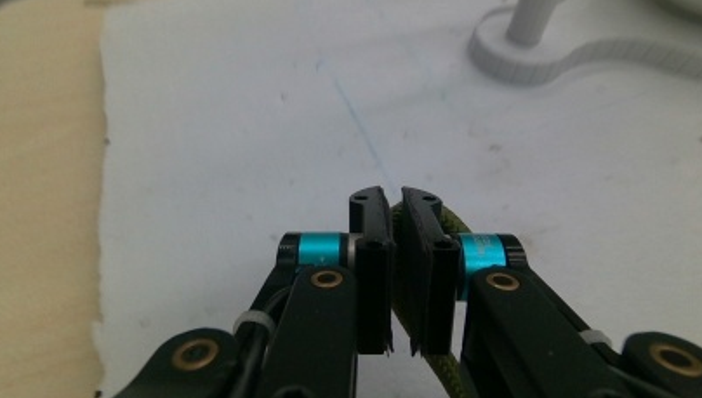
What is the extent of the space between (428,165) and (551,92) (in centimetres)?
9.5

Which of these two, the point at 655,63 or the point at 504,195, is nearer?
the point at 504,195

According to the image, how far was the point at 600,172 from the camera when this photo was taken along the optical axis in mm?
187

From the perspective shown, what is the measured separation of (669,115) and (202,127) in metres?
0.26

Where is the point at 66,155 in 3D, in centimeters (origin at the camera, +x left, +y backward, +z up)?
(14.9, -19.8, 2.3)

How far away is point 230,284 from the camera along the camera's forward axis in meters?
0.16

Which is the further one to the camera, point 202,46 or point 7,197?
point 202,46

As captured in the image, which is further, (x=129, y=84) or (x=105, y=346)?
(x=129, y=84)

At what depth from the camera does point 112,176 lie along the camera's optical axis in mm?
189

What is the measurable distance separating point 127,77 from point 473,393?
0.25m

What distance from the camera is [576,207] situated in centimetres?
17.6

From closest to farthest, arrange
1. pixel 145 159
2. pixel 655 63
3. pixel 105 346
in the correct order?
pixel 105 346 < pixel 145 159 < pixel 655 63

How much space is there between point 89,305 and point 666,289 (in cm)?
24.0

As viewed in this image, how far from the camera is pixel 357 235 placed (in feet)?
0.29

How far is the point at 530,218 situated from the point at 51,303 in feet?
0.70

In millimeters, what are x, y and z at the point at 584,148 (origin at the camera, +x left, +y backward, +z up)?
(-123, -195, 26)

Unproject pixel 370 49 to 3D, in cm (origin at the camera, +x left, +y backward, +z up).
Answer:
(-1.3, -24.1, 9.6)

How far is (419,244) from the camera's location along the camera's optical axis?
0.08 meters

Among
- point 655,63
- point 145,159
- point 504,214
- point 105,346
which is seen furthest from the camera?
point 655,63

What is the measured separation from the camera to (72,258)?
167mm

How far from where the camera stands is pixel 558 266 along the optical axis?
0.16 meters

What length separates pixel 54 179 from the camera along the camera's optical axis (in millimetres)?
190

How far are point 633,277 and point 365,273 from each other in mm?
141
